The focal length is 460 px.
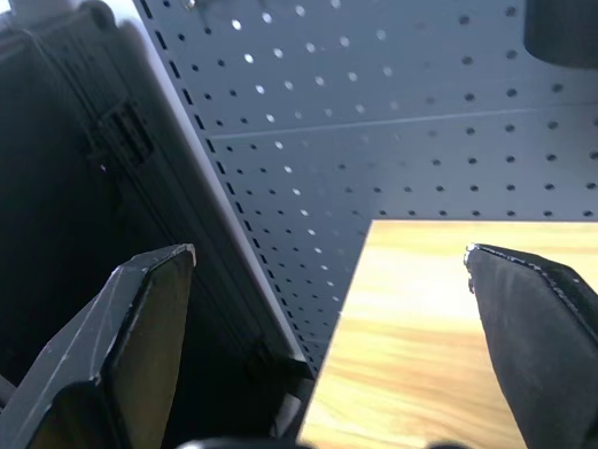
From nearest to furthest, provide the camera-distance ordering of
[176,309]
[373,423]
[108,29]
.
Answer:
[176,309], [373,423], [108,29]

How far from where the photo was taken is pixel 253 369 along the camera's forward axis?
31.64 inches

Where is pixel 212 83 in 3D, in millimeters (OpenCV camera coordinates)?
(-75, -124, 394)

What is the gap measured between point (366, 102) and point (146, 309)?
307 mm

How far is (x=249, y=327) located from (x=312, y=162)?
17.20 inches

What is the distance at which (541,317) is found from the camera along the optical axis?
0.252ft

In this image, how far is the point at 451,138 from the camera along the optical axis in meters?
0.344

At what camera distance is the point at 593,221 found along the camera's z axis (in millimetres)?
343

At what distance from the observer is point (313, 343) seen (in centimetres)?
67.1

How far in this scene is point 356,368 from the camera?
1.083 ft

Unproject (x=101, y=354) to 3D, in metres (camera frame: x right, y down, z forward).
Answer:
(-0.028, 0.018, 0.063)

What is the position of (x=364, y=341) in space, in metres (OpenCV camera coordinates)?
(0.049, 0.089, 0.345)

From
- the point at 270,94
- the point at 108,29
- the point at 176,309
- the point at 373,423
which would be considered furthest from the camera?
the point at 108,29

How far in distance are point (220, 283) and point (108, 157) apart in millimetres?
275

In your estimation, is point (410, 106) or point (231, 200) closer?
point (410, 106)

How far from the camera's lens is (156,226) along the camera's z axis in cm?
57.7

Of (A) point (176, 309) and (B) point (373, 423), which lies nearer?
(A) point (176, 309)

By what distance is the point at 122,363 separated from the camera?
0.065 meters

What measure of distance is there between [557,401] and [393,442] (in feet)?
0.771

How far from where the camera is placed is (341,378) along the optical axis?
1.075 ft

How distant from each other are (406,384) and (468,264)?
0.222m

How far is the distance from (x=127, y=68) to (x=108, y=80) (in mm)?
28

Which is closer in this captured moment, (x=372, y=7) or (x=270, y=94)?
(x=372, y=7)
